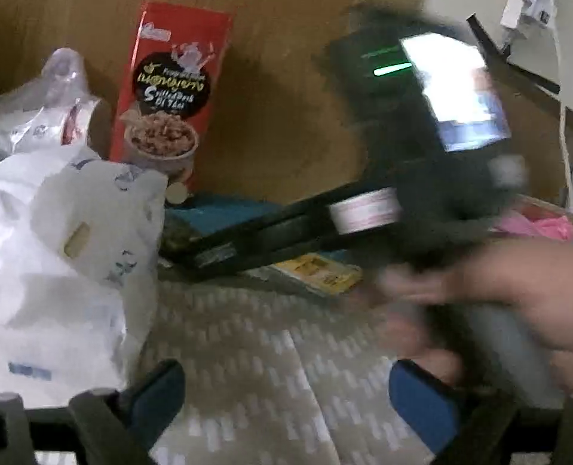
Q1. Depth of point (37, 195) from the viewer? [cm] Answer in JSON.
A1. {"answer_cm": 14.5}

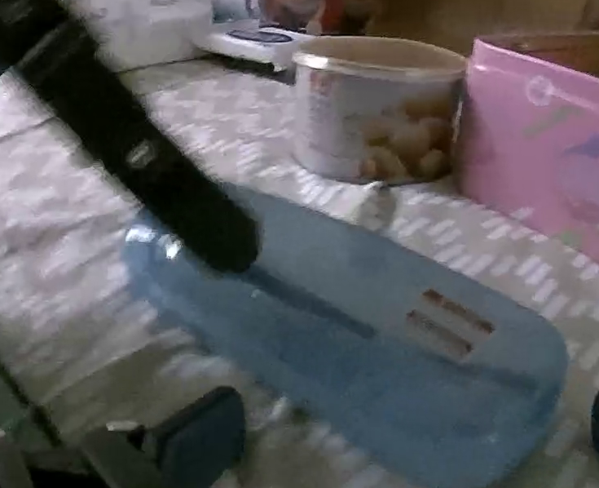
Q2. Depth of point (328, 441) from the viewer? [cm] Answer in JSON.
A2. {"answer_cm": 12.8}

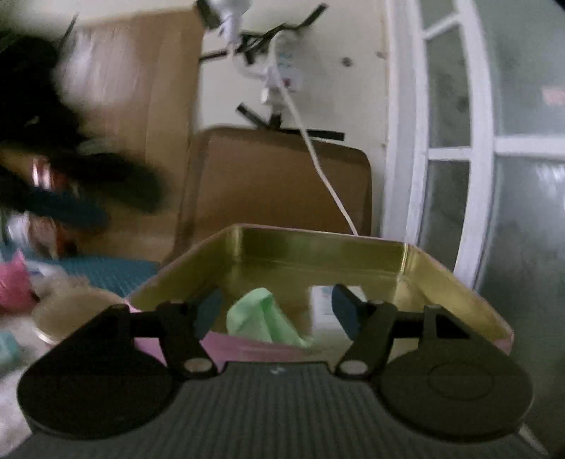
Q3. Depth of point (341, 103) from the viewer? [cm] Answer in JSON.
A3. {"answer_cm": 48.9}

